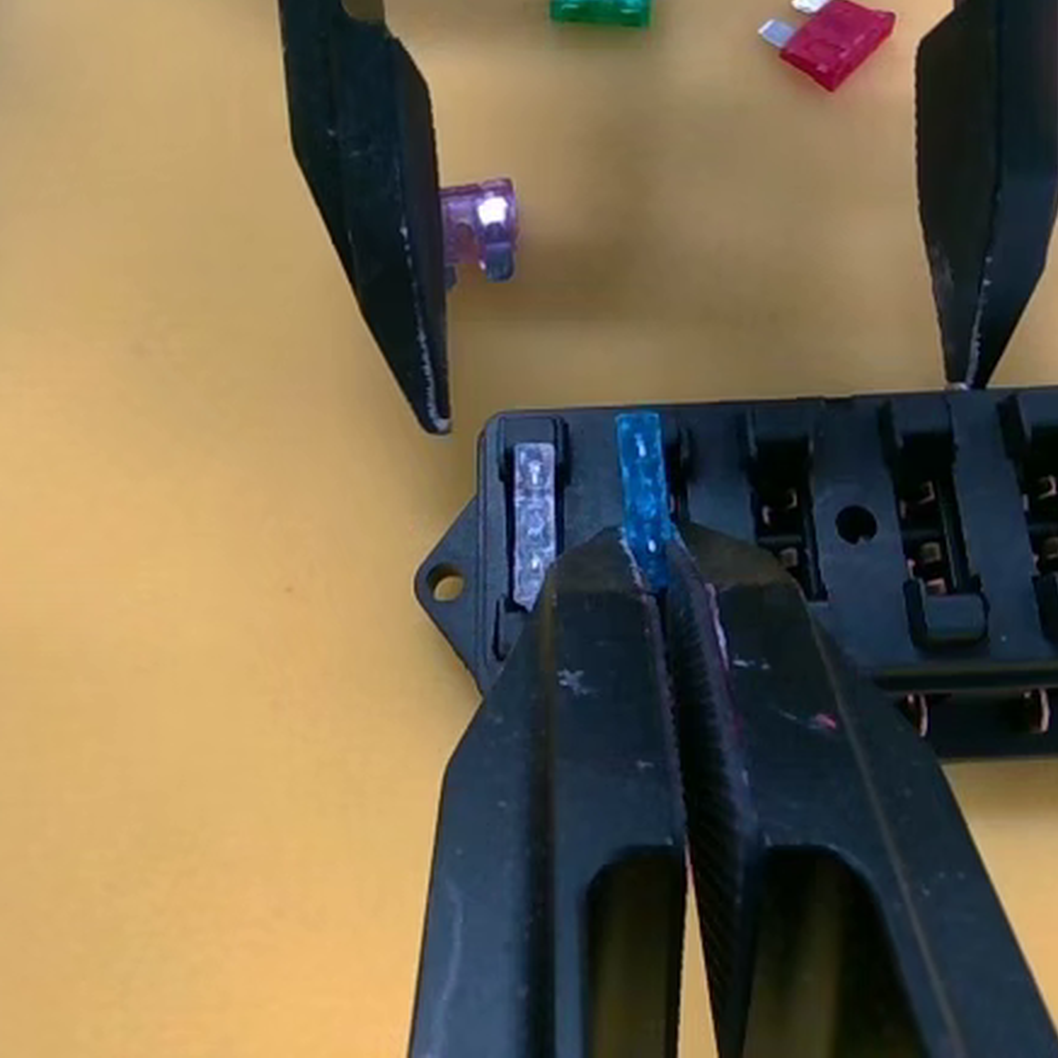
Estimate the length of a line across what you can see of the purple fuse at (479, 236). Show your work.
True span ~ 1.3 cm
Edge pixels: (479, 185), (479, 265)
Span in pixels = 265 - 185 = 80 px
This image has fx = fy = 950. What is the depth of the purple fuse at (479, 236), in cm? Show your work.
Distance = focal length * true span / span in pixels = 950 * 1.3 / 80 = 15.4 cm
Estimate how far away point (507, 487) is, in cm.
11.3
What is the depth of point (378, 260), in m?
0.12
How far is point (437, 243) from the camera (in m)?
0.13
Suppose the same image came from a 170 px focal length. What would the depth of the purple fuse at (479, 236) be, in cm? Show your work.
Distance = focal length * true span / span in pixels = 170 * 1.3 / 80 = 2.8 cm
